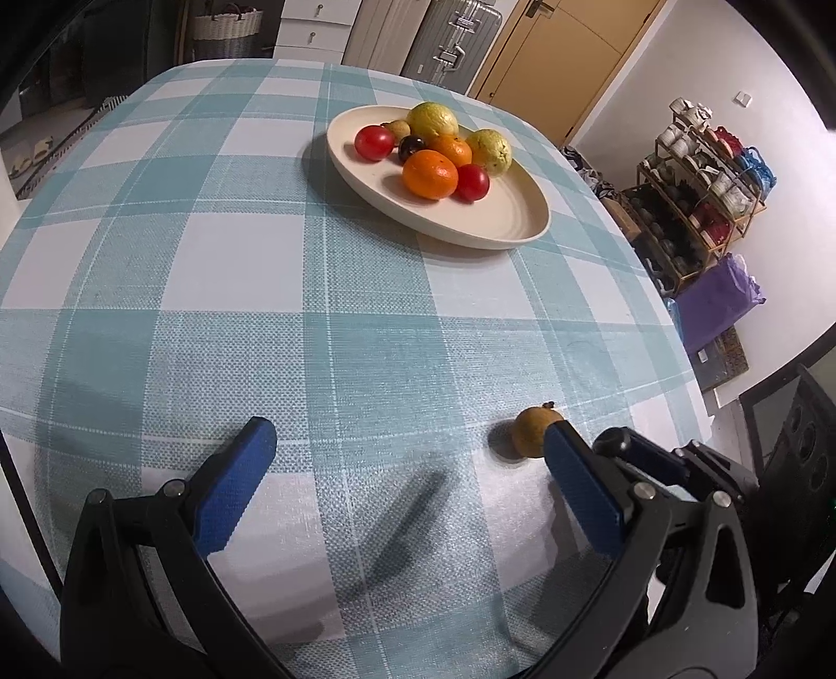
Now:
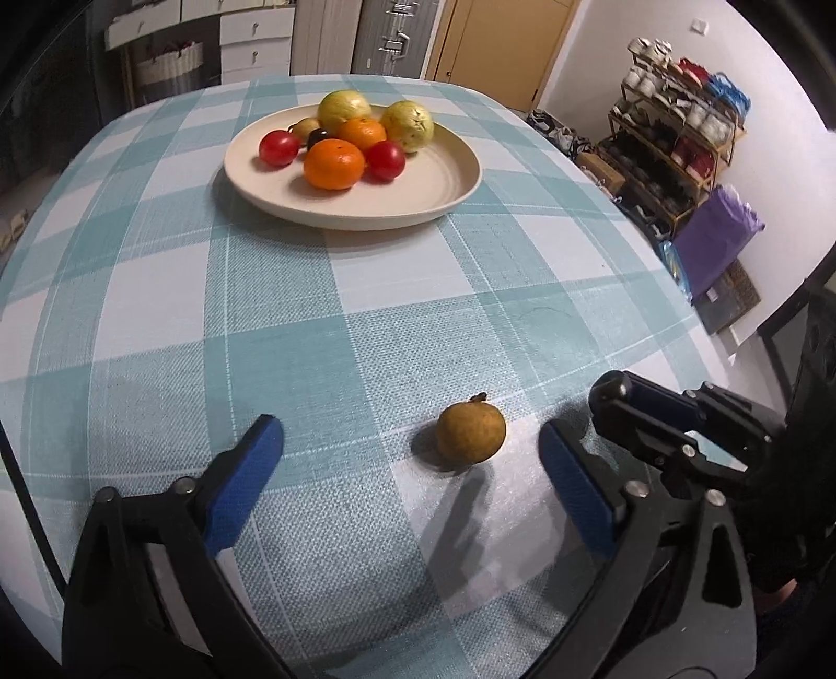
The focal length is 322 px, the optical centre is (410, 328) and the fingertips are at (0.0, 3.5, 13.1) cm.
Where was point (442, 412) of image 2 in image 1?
[520, 413]
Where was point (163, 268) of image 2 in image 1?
[251, 230]
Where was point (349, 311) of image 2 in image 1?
[442, 313]
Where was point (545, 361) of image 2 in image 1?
[583, 385]
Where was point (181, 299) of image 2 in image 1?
[273, 267]
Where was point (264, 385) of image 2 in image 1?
[365, 367]
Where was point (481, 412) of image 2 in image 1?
[555, 416]
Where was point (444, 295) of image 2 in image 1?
[514, 316]
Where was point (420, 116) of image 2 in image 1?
[505, 148]
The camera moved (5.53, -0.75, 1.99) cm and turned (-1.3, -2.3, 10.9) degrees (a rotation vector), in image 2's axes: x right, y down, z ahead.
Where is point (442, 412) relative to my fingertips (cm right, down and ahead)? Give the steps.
Same point in image 1: (520, 413)
Lens distortion: too large to triangulate
Depth ≈ 12.9 cm
Right of the camera = (x - centre x) * depth / focal length = (442 - 410) * 12.9 / 322 = 1.3 cm
Down from the camera = (y - centre y) * depth / focal length = (412 - 328) * 12.9 / 322 = 3.4 cm
From the fingertips = (right, down, depth) - fingertips = (1.3, 3.4, 12.9) - (0.0, 3.5, 13.1) = (1.3, -0.1, -0.2) cm
Would the fingertips close on that exact spot? yes
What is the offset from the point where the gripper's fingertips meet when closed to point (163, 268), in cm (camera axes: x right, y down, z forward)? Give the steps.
Same point in image 1: (251, 230)
Lens distortion: too large to triangulate
Depth ≈ 15.3 cm
Right of the camera ≈ -15.3 cm
Down from the camera ≈ -3.7 cm
From the fingertips = (right, down, depth) - fingertips = (-15.3, -3.7, 15.3) - (0.0, 3.5, 13.1) = (-15.3, -7.2, 2.2) cm
Would the fingertips close on that exact spot? no
